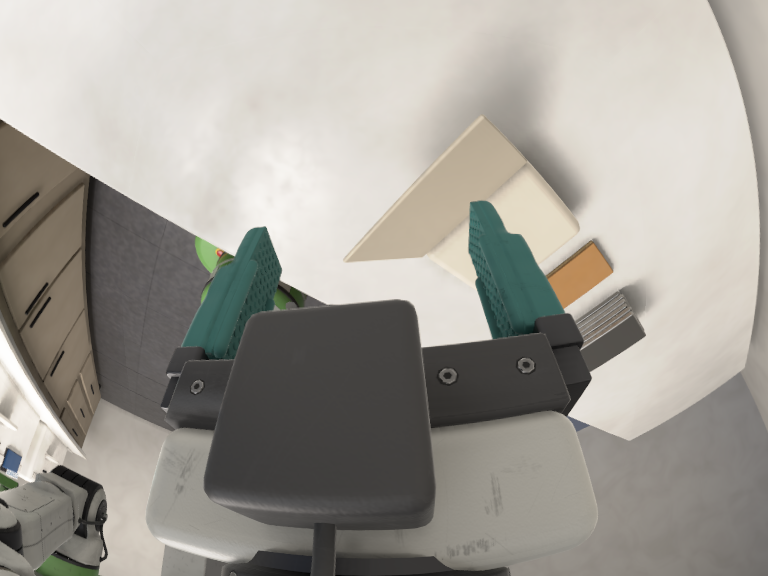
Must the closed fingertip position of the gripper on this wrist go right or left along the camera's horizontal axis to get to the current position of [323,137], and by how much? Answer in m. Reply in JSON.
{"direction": "left", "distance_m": 0.057}

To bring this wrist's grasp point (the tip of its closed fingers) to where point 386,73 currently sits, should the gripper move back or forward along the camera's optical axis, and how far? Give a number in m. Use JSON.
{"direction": "forward", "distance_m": 0.123}

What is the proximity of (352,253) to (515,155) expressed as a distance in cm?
16.9

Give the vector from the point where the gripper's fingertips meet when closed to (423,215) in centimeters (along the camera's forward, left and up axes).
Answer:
(12.1, -4.1, 3.7)

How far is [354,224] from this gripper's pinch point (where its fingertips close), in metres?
0.256

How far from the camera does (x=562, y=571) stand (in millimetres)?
2585

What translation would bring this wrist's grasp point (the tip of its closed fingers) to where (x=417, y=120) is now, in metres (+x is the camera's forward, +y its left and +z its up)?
(0.158, -0.042, 0.149)

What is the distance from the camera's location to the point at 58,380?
1.388m

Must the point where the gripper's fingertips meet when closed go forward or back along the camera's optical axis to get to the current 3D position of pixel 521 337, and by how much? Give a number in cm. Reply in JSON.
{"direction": "back", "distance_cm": 8.3}

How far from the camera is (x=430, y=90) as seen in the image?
291mm

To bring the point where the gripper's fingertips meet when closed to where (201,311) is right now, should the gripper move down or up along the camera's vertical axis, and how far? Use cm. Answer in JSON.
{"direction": "down", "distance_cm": 3.3}

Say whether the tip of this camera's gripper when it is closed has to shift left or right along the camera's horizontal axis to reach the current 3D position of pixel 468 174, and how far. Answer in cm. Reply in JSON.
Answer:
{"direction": "right", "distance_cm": 7.5}

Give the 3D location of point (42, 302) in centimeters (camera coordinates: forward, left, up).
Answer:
(98.5, 162.3, -6.9)

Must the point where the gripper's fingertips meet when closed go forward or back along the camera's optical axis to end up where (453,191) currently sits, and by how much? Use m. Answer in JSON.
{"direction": "forward", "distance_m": 0.110}

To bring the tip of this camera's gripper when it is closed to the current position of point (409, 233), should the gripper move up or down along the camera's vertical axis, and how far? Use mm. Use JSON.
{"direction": "up", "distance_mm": 24}

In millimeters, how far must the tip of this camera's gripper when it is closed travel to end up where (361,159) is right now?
223

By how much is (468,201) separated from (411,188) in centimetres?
9.7

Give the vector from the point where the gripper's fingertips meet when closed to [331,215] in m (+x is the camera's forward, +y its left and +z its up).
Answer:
(0.239, 0.057, 0.064)

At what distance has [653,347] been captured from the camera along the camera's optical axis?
63.0 cm

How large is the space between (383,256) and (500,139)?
14.8 cm
